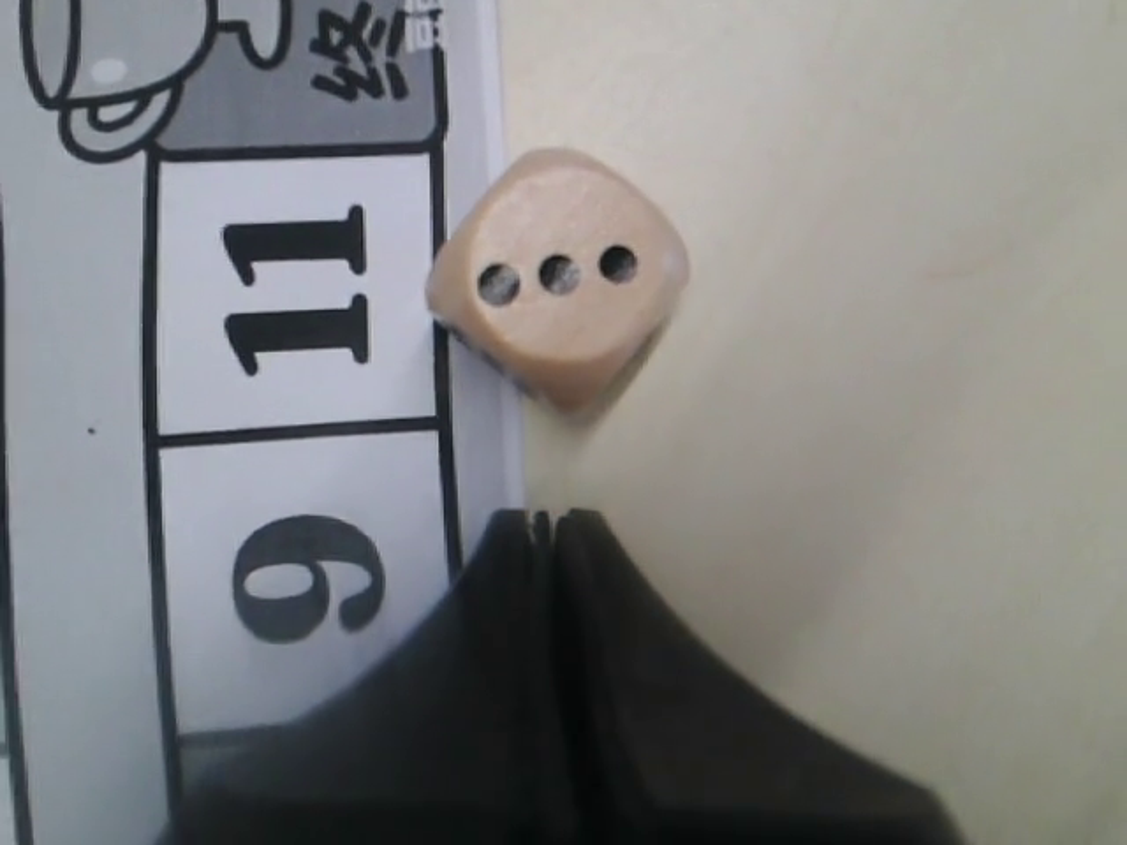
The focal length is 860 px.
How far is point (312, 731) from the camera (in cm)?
6.4
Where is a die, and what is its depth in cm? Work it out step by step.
Pixel: (560, 273)
Endpoints: (493, 359), (633, 185)
Span in the image = sqrt((633 - 493)^2 + (359 - 185)^2) = 223 px
Actual span ≈ 2.9 cm
Depth = focal length * actual span / span in the image = 860 * 2.9 / 223 = 11.2 cm
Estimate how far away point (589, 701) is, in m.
0.072
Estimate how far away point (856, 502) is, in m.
0.138
